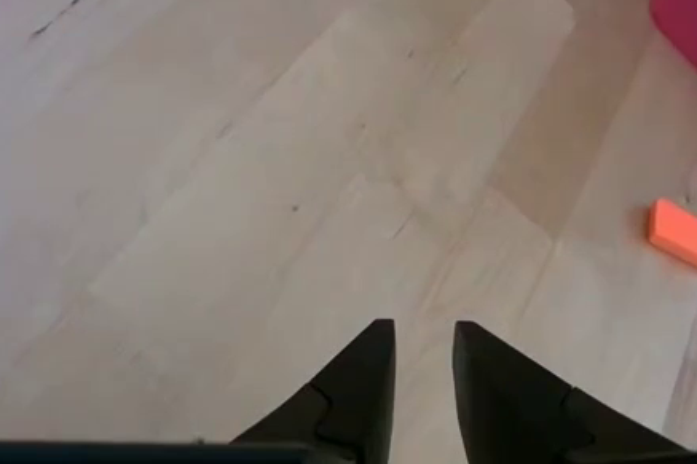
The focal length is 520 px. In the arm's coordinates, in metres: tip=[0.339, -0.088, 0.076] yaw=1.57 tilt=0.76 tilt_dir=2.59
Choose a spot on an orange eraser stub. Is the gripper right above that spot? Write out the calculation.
Orange eraser stub: pixel (681, 233)
Spot straight below the gripper: (298, 366)
Offset right in the image ≈ 0.199 m
Offset up in the image ≈ 0.070 m
Image right, in the arm's axes = (cos(yaw), sin(yaw)) = (cos(1.57), sin(1.57)) = (0.001, 1.000)
Image up, in the arm's axes = (-sin(yaw), cos(yaw)) = (-1.000, 0.001)
Move = offset right × image right + offset up × image up = 0.199 × (0.001, 1.000) + 0.070 × (-1.000, 0.001) = (-0.070, 0.199) m
New position = tip + move = (0.339, -0.088) + (-0.070, 0.199) = (0.269, 0.111) m
Distance to move = √((-0.070)² + 0.199²) = 0.211 m
Lined up (within 0.02 m)? 0.211 ≥ 0.02, so no
